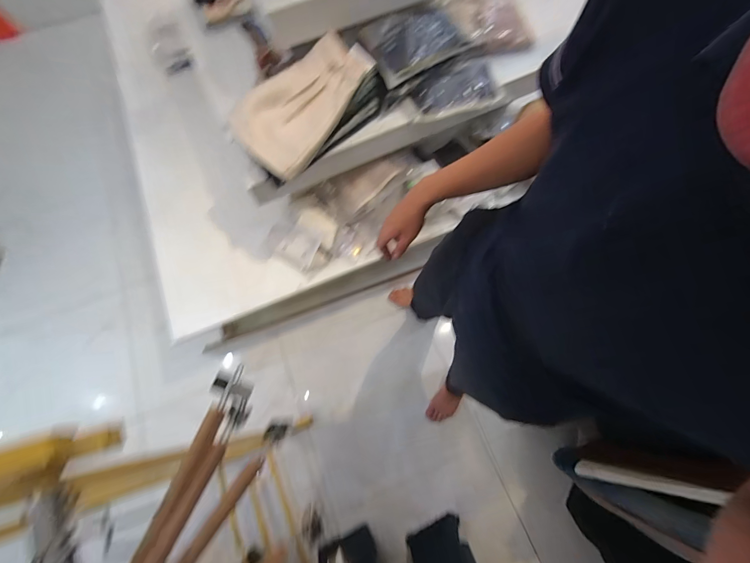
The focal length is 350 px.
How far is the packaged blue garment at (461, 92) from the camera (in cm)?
113.5
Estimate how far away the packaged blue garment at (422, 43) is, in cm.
107.7
